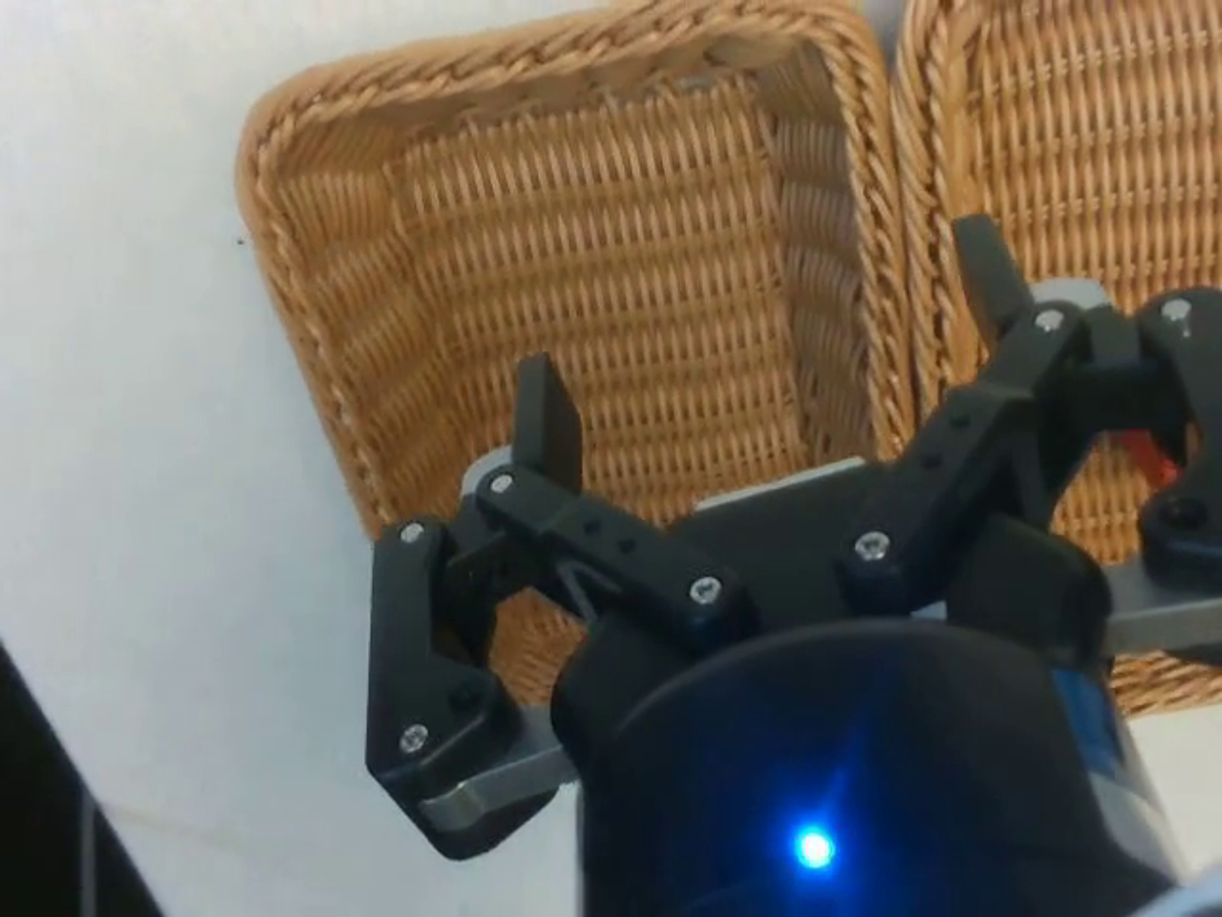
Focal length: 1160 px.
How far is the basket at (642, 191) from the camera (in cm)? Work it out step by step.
Physical size ≈ 19.4 cm
Edge pixels: (289, 332), (896, 214)
Size in pixels = √((896 - 289)² + (332 - 214)²) = 618 px
Depth = focal length · physical size / size in pixels = 1160 · 19.4 / 618 = 36.4 cm
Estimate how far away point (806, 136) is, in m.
0.37
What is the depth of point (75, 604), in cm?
52.5
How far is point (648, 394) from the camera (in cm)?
44.5
